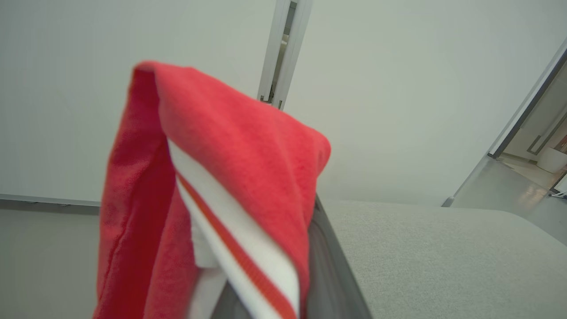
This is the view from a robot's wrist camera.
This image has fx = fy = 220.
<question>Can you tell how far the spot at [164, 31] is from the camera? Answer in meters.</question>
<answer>about 0.488m</answer>
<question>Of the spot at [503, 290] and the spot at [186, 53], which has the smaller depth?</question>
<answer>the spot at [503, 290]</answer>
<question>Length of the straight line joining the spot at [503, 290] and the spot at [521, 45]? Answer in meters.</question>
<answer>about 0.829m</answer>
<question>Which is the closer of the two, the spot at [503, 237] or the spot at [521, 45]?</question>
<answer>the spot at [503, 237]</answer>
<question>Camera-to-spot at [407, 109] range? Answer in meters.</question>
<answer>about 0.735m</answer>
